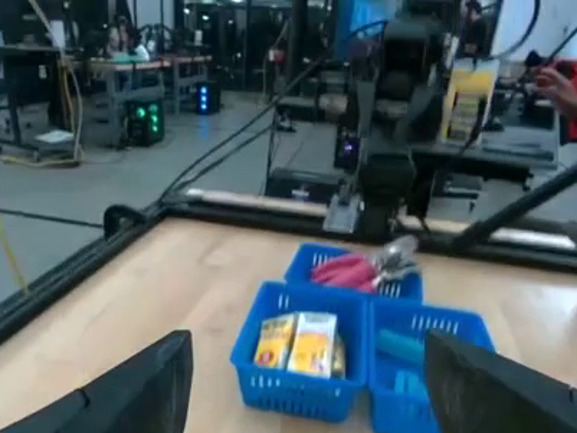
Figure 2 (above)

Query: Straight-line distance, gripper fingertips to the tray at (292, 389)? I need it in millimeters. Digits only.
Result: 287
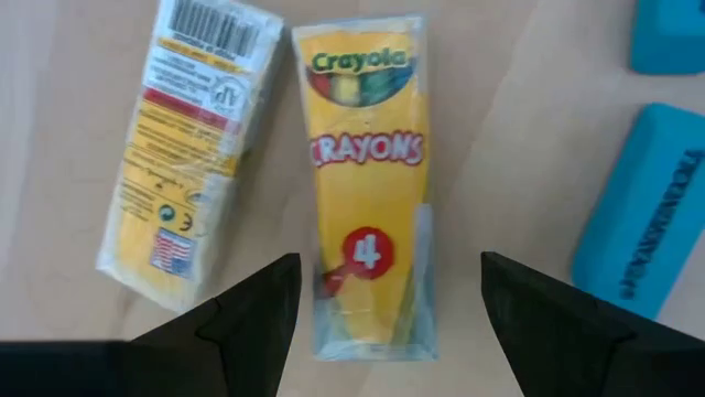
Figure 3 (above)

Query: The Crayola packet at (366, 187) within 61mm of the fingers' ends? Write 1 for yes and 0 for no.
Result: 1
